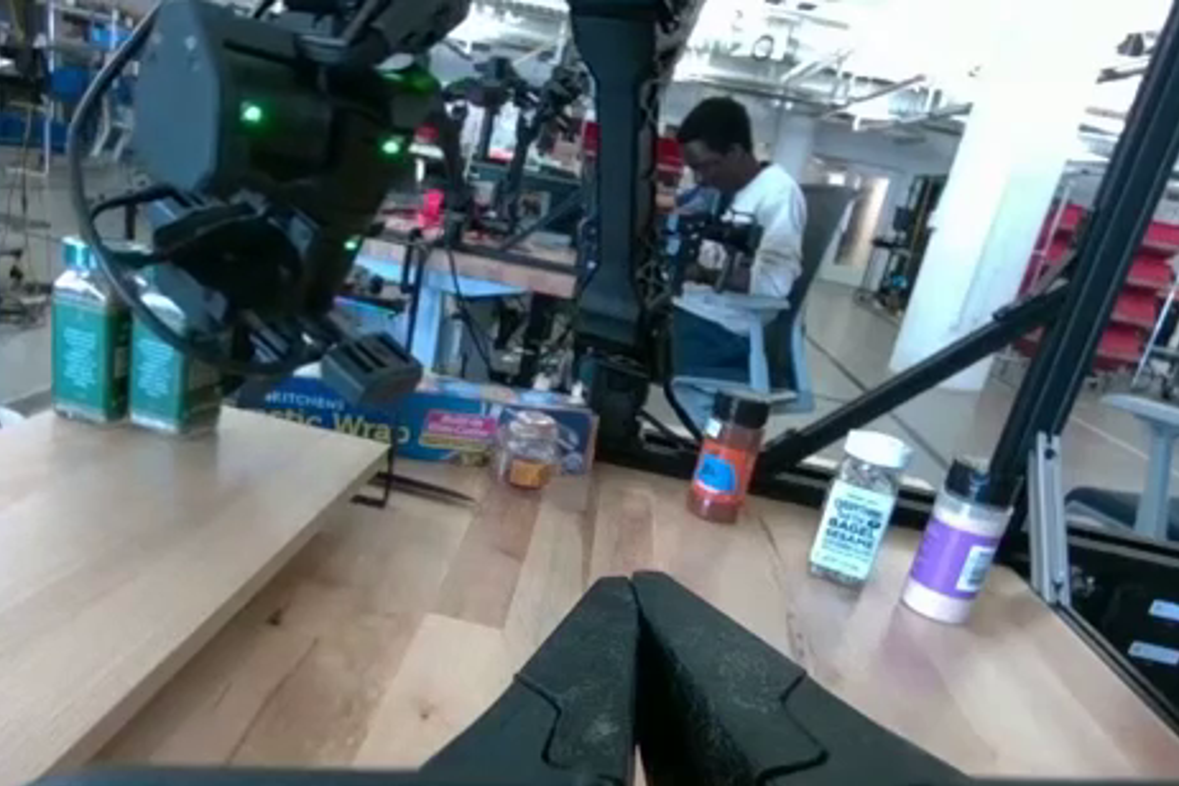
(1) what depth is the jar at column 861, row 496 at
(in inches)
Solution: approximately 23.0 inches
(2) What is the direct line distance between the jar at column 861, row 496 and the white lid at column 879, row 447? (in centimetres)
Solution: approximately 3.6 centimetres
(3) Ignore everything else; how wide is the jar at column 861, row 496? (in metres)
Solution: approximately 0.045 metres
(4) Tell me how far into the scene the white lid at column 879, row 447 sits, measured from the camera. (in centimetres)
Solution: approximately 58.3 centimetres
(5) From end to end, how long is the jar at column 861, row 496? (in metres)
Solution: approximately 0.112 metres
